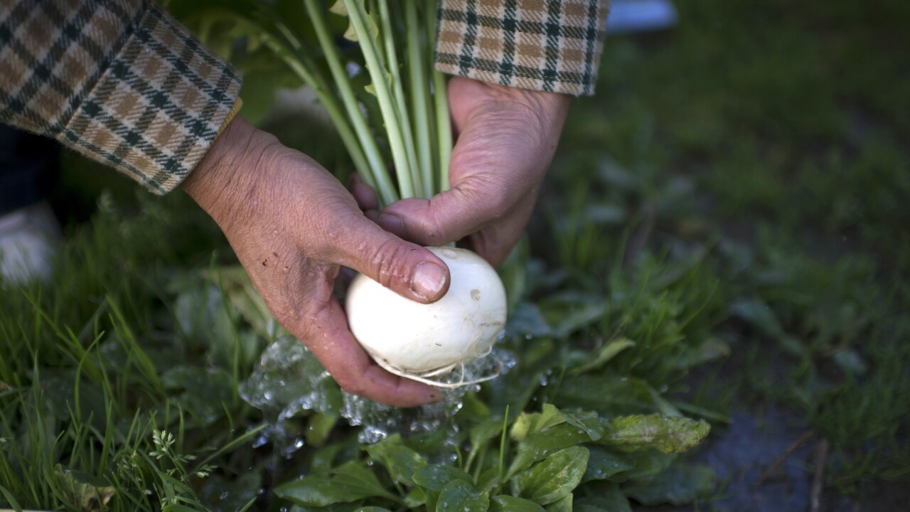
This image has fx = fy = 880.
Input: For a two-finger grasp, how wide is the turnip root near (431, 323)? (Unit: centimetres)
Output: ~7.2 centimetres
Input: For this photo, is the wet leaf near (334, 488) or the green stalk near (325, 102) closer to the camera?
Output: the wet leaf
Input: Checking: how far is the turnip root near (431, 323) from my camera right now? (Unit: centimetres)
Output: ~40.7 centimetres
